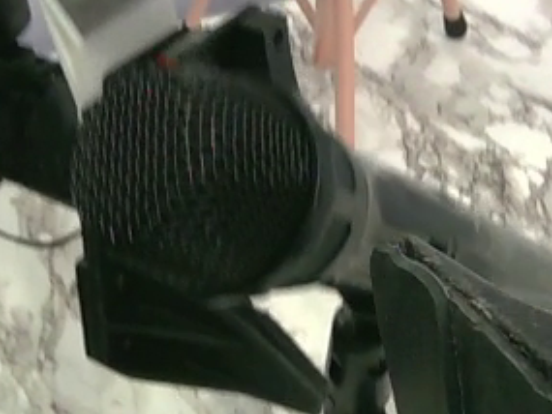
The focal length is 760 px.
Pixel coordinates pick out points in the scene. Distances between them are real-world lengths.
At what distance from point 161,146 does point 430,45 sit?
1.886 feet

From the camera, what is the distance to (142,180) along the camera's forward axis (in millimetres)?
154

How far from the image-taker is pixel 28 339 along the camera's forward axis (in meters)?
0.48

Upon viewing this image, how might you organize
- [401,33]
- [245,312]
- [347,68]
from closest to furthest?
1. [245,312]
2. [347,68]
3. [401,33]

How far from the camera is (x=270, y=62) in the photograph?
29.0 cm

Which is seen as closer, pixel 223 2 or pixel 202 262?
pixel 202 262

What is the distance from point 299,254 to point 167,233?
0.03m

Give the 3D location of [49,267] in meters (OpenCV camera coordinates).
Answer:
(-0.157, 0.042, 0.517)

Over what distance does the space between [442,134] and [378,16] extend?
174mm

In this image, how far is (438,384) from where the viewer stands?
11.5 centimetres

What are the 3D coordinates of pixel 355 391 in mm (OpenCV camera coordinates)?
(27, 63, 268)

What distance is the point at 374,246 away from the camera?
19.5 centimetres

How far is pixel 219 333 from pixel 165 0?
4.48 inches

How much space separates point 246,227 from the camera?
0.16m

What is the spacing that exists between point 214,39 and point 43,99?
7.1 centimetres

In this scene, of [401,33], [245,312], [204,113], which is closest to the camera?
[204,113]

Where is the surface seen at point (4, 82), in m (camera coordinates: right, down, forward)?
(-0.105, -0.049, 0.284)

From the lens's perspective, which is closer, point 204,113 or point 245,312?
point 204,113

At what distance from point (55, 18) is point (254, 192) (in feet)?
0.37

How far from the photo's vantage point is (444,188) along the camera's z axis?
0.56 meters

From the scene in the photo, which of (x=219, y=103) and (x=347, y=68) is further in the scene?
(x=347, y=68)

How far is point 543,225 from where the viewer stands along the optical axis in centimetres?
53.9

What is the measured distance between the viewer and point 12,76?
0.28 meters
